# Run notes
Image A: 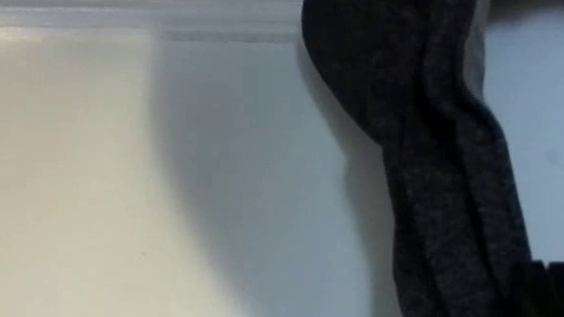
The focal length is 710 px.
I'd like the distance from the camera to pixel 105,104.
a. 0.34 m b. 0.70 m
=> a
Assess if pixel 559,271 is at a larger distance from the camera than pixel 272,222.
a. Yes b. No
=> b
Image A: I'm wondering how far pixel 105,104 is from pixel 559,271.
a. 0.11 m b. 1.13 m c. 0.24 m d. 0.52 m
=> c
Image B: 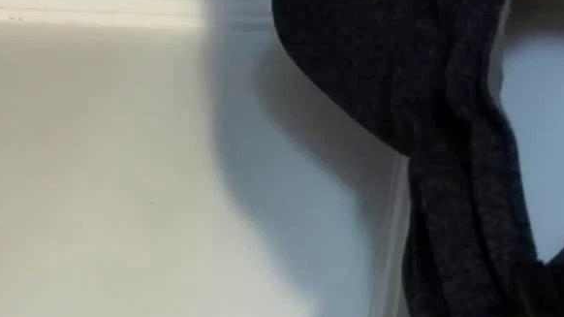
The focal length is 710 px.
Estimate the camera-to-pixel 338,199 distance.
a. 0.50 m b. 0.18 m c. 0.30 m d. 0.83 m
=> c
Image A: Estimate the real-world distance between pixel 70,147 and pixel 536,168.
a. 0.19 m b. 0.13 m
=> a
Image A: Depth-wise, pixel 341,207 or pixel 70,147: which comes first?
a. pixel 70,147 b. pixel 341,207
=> b
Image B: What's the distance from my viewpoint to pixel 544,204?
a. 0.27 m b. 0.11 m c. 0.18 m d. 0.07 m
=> a
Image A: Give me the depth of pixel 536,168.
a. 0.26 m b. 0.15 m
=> a
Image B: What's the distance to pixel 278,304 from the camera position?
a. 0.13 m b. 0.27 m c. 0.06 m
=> b
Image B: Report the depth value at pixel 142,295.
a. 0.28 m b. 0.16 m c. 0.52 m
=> a
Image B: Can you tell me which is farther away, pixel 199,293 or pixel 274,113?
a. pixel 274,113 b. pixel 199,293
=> a
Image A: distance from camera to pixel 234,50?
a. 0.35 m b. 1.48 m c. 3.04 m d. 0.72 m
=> a
